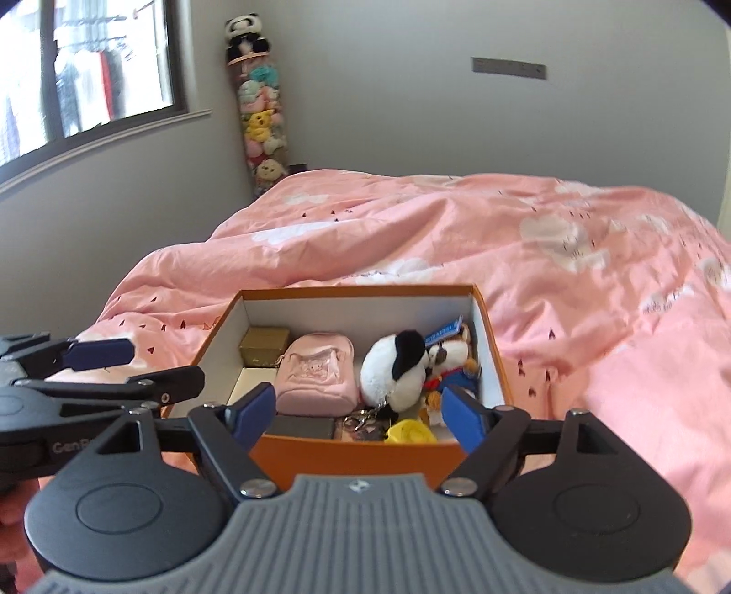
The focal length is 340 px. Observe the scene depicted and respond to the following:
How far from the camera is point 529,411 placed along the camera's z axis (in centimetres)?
33.1

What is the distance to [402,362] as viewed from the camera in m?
0.339

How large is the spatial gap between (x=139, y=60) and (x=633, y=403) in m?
2.505

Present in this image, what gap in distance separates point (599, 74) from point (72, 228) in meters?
2.687

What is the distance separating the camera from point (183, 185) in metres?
1.540

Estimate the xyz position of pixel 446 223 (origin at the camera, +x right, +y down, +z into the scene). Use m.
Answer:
(0.150, -0.145, 0.564)

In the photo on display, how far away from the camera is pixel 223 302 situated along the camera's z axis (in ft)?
1.829

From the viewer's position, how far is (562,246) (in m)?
0.563

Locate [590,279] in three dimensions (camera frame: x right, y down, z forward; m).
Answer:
(0.416, -0.051, 0.513)

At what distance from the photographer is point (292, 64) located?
5.662ft

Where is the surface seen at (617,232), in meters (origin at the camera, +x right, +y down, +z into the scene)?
(0.657, -0.191, 0.671)

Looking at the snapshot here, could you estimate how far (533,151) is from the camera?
5.338 feet

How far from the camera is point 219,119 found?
1.690 metres

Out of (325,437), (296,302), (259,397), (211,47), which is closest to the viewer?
(259,397)

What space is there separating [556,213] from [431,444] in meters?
0.612

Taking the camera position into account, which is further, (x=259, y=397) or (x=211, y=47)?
(x=211, y=47)

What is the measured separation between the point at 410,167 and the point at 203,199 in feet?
3.992

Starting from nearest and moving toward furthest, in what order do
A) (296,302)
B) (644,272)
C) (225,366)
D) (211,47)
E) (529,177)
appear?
(225,366), (296,302), (644,272), (529,177), (211,47)

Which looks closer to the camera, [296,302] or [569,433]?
[569,433]

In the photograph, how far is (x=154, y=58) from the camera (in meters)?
1.313

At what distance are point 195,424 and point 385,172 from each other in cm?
210.8

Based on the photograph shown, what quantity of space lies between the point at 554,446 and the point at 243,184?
88.89 inches

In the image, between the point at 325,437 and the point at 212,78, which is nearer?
the point at 325,437
